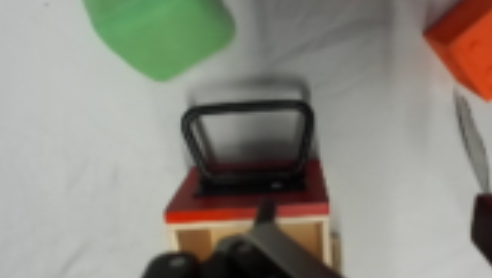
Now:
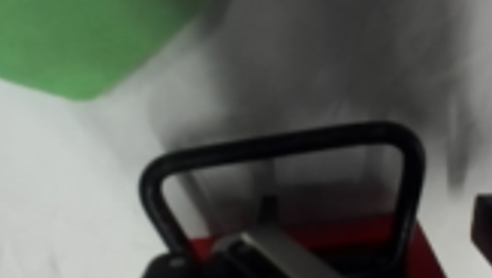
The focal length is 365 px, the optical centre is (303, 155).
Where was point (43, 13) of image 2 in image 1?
[162, 43]
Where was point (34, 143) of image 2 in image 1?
[124, 101]
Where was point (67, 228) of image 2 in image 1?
[129, 152]
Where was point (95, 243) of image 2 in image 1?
[142, 163]
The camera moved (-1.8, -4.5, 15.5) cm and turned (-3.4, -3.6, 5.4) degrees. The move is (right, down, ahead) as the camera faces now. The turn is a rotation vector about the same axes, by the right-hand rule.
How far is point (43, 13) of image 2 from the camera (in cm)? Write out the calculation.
In image 1: (162, 43)
Lens distortion: small
Without the rotation = (162, 43) rotated by (3.4, 3.6, -5.4) degrees = (175, 35)
Shift in x = 175 - 43 = 132 px
Pixels from centre = 175 - 303 = -128 px
Depth = (focal length × move right - pixels from centre × move ahead) / shift = (365 × (-1.8) - (-128) × 15.5) / 132 = (-657 - (-1984)) / 132 = 1327 / 132 = 10.1 cm
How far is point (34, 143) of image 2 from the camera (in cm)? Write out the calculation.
In image 1: (124, 101)
Lens distortion: small
Without the rotation = (124, 101) rotated by (3.4, 3.6, -5.4) degrees = (145, 96)
Shift in x = 145 - 34 = 111 px
Pixels from centre = 145 - 303 = -158 px
Depth = (focal length × move right - pixels from centre × move ahead) / shift = (365 × (-1.8) - (-158) × 15.5) / 111 = (-657 - (-2449)) / 111 = 1792 / 111 = 16.1 cm
